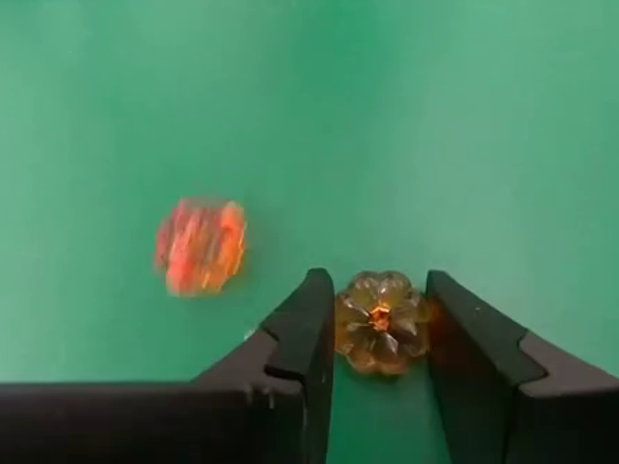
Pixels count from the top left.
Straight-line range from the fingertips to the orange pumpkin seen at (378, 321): 7 millimetres.
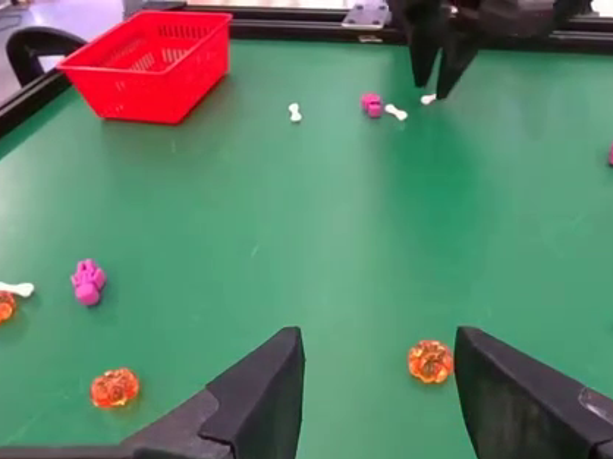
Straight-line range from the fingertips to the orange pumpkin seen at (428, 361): 152 millimetres.
